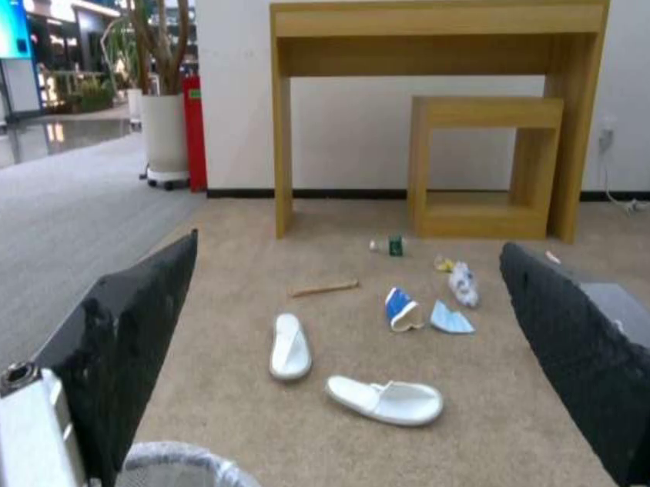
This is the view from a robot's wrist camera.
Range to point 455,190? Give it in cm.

About 219 cm

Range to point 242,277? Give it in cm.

About 137 cm

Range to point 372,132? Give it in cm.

About 218 cm

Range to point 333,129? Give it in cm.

About 219 cm

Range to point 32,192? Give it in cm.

About 249 cm

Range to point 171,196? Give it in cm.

About 235 cm

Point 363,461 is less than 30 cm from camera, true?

No

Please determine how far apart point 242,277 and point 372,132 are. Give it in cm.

About 115 cm

